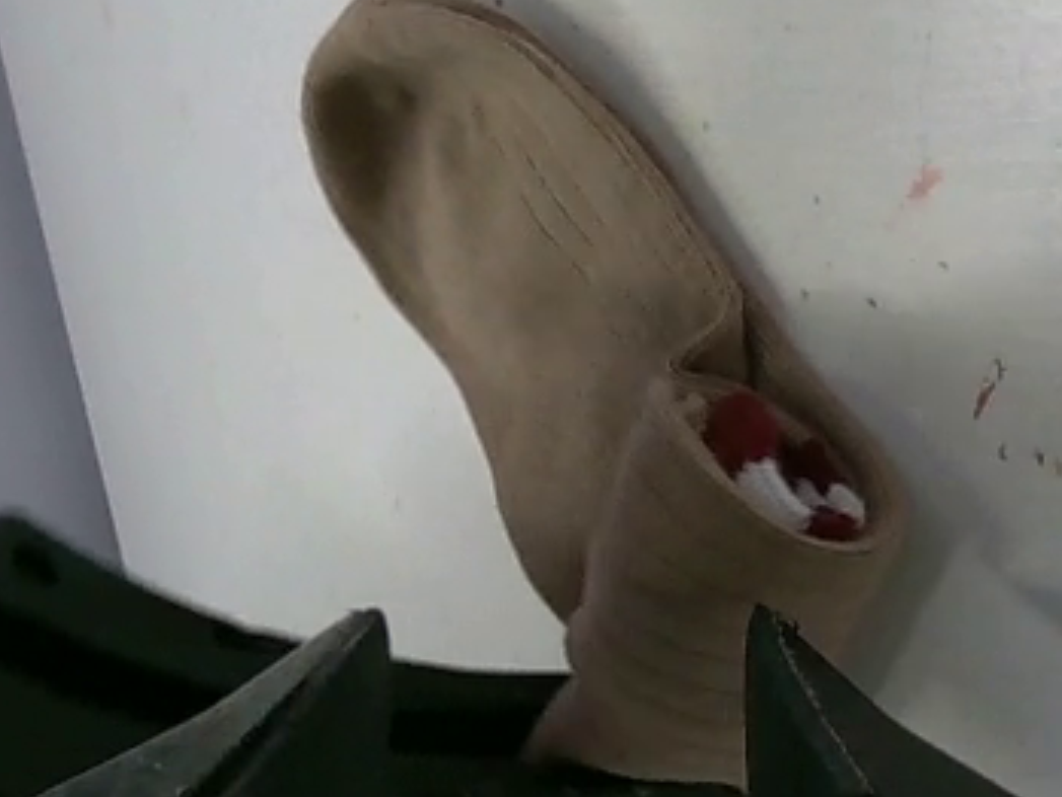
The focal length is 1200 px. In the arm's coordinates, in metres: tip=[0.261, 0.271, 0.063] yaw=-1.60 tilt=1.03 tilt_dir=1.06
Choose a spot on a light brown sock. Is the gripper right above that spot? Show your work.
Light brown sock: at (524, 229)
Where the gripper would land: (697, 598)
Gap right in the picture: about -0.083 m
Gap up in the picture: about 0.030 m
Picture right, in the arm's axes = (cos(yaw), sin(yaw)) = (cos(-1.60), sin(-1.60)) = (-0.029, -1.000)
Picture up, in the arm's axes = (-sin(yaw), cos(yaw)) = (1.000, -0.029)
Move = gap right * picture right + gap up * picture up = -0.083 * (-0.029, -1.000) + 0.030 * (1.000, -0.029) = (0.032, 0.082) m
New position = tip + move = (0.261, 0.271) + (0.032, 0.082) = (0.293, 0.353) m
Length of the move = sqrt(0.032^2 + 0.082^2) = 0.088 m
Lined up (within 0.02 m)? 0.088 >= 0.02, so no
